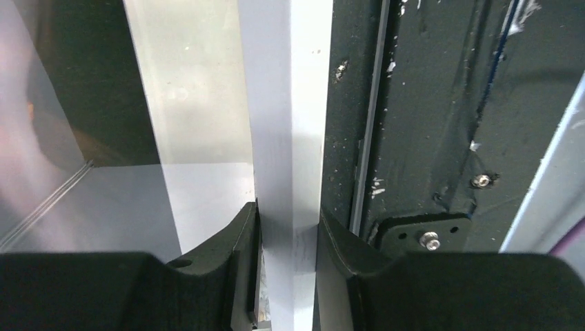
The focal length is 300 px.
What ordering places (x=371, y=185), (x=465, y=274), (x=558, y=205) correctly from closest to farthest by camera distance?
(x=465, y=274) < (x=371, y=185) < (x=558, y=205)

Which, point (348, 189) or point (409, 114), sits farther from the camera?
point (348, 189)

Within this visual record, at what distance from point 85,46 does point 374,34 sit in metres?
0.140

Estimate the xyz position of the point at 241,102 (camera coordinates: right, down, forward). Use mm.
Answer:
(-27, -35, 155)

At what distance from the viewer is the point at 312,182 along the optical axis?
0.350ft

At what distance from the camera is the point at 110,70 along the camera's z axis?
0.138 metres

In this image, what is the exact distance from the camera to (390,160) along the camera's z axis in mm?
186

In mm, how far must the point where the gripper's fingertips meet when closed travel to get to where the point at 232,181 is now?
46

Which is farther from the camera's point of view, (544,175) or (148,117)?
(544,175)

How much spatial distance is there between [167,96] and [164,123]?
0.050 ft

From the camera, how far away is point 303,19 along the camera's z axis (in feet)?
0.263

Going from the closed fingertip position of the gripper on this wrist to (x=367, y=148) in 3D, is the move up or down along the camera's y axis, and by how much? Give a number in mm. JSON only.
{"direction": "up", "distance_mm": 32}

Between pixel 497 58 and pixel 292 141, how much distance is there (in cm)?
14.0

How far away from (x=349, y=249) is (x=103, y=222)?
162mm

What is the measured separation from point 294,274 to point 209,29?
117 mm

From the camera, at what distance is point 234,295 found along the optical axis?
6.8cm

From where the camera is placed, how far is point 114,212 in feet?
0.577

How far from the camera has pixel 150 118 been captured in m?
0.152

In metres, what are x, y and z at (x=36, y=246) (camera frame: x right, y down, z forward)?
(-0.157, 0.047, 0.179)

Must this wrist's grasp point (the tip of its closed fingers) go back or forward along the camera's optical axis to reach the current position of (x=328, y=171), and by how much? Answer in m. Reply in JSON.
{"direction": "forward", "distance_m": 0.050}

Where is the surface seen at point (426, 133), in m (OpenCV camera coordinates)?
(0.081, -0.021, 0.180)

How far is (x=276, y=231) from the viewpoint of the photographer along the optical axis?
12.3 centimetres

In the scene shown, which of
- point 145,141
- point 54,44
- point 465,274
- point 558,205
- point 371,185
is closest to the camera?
point 465,274

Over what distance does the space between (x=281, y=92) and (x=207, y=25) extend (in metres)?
0.070

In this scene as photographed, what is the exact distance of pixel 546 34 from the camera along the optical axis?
15.8 centimetres

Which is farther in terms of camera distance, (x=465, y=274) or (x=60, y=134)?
(x=60, y=134)

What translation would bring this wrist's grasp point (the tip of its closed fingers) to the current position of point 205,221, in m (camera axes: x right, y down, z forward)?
(-0.055, 0.015, 0.040)
